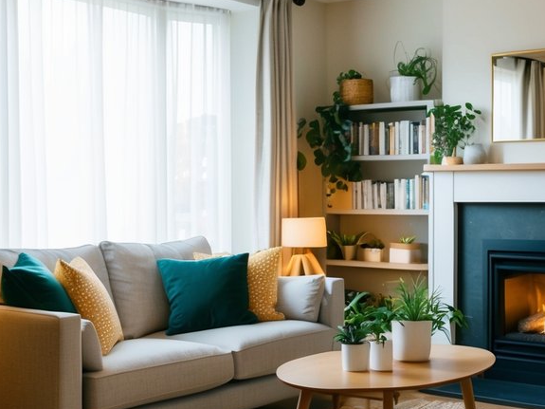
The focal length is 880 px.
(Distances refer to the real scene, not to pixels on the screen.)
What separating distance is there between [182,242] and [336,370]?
1.63 meters

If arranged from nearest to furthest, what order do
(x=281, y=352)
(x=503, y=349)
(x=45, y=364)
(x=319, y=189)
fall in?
(x=45, y=364) → (x=281, y=352) → (x=503, y=349) → (x=319, y=189)

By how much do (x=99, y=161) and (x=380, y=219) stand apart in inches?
82.9

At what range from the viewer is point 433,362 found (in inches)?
139

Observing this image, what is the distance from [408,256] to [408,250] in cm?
4

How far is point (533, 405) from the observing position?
178 inches

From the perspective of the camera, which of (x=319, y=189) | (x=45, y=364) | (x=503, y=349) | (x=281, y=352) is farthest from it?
(x=319, y=189)

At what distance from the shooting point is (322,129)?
606 cm

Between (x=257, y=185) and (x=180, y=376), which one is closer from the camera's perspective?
(x=180, y=376)

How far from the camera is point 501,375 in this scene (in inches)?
204

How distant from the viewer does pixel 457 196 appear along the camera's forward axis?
5.34 m

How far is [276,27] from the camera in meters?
5.64

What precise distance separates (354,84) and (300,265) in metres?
1.29

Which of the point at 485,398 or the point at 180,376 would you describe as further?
the point at 485,398

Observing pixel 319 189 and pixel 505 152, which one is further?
pixel 319 189

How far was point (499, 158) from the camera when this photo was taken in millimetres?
5229

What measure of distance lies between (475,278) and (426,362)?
191 cm

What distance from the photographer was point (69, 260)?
4091 mm

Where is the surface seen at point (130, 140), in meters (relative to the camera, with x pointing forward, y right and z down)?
(5.19, -0.83, -0.37)

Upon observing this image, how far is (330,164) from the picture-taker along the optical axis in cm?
600

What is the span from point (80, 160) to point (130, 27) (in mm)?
903

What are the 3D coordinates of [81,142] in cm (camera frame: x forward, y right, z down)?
(488, -105, -34)

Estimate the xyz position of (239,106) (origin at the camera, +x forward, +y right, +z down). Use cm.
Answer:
(583, -22, -64)
